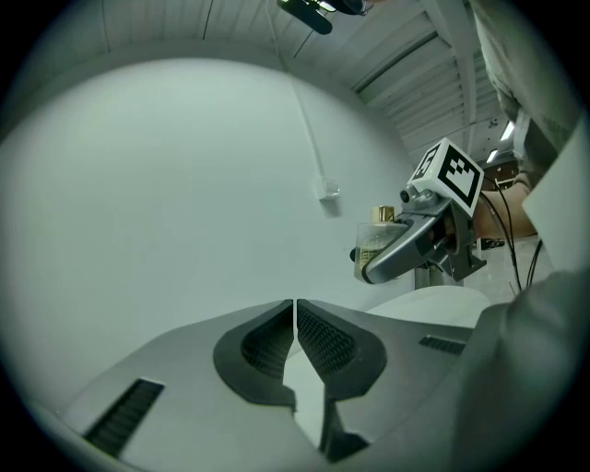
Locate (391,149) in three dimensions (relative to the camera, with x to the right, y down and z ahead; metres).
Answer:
(0.942, -0.844, 1.081)

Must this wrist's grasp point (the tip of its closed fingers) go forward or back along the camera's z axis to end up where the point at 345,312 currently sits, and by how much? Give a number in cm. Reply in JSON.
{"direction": "back", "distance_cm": 2.1}

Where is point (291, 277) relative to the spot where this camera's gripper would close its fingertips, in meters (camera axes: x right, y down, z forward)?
(-0.020, 0.084, 0.327)

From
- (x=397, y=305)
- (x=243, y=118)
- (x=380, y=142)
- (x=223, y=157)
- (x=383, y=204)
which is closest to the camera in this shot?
(x=223, y=157)

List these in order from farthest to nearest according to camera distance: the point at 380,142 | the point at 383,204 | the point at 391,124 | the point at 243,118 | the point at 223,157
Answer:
the point at 391,124
the point at 380,142
the point at 383,204
the point at 243,118
the point at 223,157

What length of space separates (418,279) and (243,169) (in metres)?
1.527

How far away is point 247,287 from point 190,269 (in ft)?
0.528

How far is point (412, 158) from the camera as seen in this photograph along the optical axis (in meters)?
2.411

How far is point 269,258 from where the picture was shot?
1.346 feet

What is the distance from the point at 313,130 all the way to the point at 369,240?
0.664 meters

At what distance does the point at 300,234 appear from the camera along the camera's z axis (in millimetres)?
472

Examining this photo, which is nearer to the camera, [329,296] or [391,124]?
[329,296]

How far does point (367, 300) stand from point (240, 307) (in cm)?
59.0

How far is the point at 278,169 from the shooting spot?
46.0 centimetres

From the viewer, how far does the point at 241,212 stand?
38.4cm

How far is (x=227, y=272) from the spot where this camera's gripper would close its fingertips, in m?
0.311

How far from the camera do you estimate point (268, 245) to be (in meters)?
0.414

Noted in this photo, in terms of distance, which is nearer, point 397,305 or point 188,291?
point 188,291

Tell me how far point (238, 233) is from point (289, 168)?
0.986 feet

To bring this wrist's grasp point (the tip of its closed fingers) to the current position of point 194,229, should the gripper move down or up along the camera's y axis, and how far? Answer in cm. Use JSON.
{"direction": "up", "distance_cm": 7.0}

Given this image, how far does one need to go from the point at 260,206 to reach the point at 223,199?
0.362 ft

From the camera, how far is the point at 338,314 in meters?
0.086

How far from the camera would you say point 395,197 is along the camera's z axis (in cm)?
90.7

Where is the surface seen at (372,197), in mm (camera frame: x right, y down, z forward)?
(449, -219, 732)

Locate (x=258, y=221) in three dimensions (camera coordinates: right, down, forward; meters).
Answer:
(-0.110, -0.041, 0.407)

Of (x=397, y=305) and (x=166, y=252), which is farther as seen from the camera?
(x=397, y=305)

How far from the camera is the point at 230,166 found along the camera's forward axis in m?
0.379
